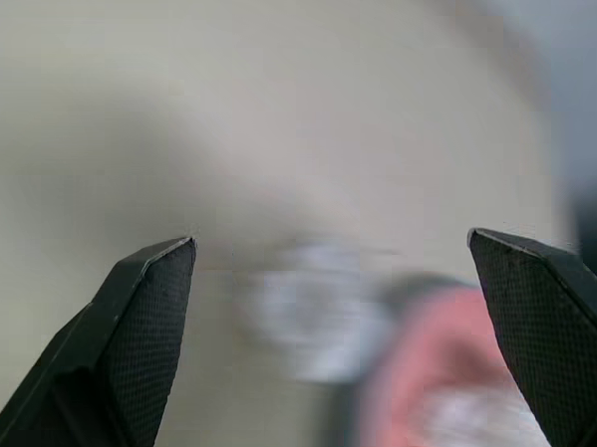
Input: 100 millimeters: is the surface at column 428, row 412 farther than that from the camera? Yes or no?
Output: Yes.
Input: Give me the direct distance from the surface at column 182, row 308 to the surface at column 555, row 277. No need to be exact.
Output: 76 millimeters.
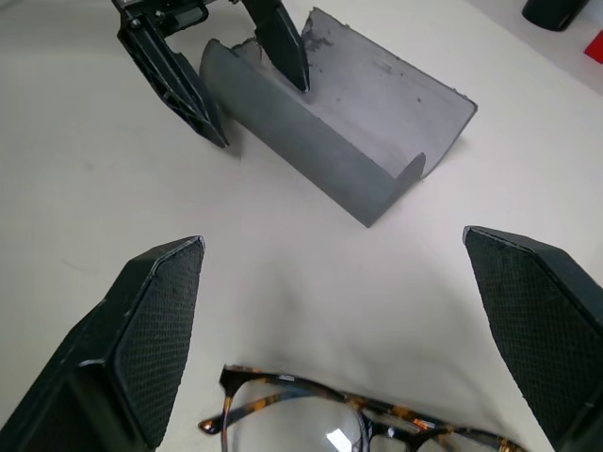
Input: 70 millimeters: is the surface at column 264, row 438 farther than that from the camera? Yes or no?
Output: Yes.
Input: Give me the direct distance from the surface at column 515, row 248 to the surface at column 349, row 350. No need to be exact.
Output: 109 millimeters.
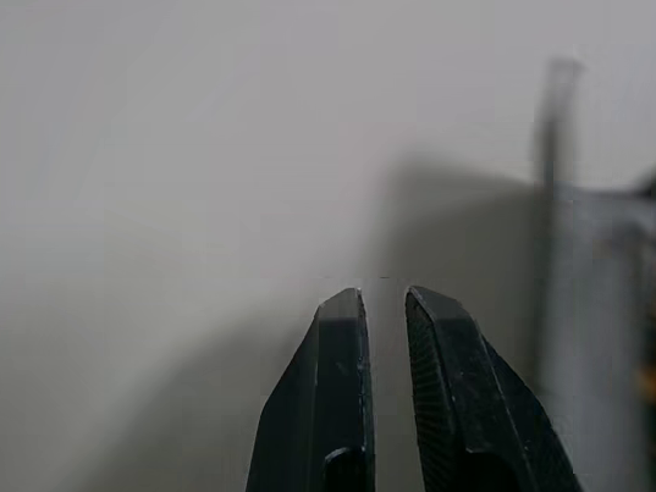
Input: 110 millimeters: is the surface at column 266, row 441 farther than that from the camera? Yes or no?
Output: No.
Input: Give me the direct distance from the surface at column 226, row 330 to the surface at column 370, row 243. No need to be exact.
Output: 48 millimeters.
